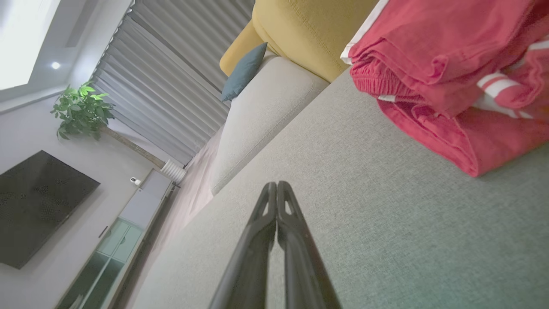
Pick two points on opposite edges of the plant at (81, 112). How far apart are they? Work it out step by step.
True size ≈ 78.0 cm
Edges: (63, 138), (96, 93)
Apparent size = √((96 - 63)² + (138 - 93)²) = 56 px
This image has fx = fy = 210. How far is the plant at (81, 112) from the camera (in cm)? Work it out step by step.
Depth = focal length × true size / apparent size = 210 × 78.0 / 56 = 292.5 cm
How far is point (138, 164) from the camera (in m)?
3.398
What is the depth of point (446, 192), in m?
0.153
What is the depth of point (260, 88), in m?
1.026
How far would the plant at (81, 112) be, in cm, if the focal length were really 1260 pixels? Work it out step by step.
Depth = focal length × true size / apparent size = 1260 × 78.0 / 56 = 1755.0 cm
